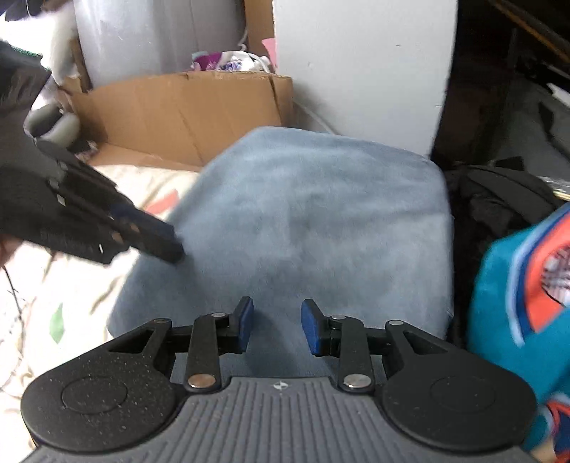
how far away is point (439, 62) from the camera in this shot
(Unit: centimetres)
21.9 centimetres

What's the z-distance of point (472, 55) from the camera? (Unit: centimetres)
33.1 centimetres

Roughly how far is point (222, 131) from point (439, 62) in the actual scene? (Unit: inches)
13.9 inches

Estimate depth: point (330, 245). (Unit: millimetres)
202 millimetres

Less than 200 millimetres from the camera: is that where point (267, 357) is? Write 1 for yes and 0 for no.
1

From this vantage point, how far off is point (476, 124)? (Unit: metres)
0.394 metres

